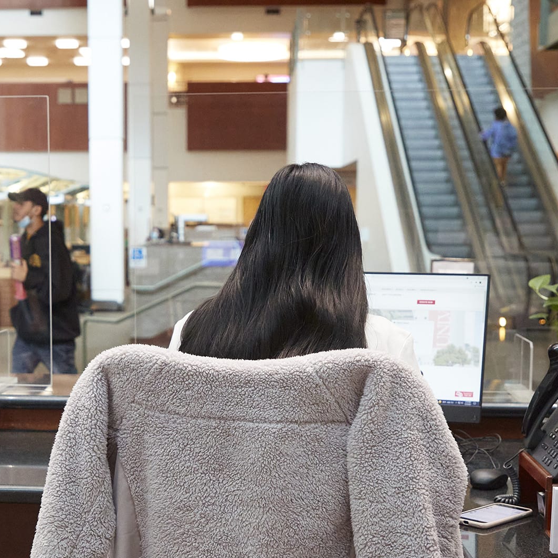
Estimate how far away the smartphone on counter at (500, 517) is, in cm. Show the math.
Endpoints: (462, 523), (522, 506)
Real span ≈ 12.7 cm
Apparent span = √((522 − 462)² + (523 − 506)²) = 62 px
Focal length ≈ 860 px
Distance = focal length × real span ÷ apparent span = 860 × 12.7 ÷ 62 = 176.2 cm
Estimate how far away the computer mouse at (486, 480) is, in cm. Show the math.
Endpoints: (469, 477), (507, 477)
Real span ≈ 8.9 cm
Apparent span = 507 − 469 = 38 px
Distance = focal length × real span ÷ apparent span = 860 × 8.9 ÷ 38 = 201.4 cm
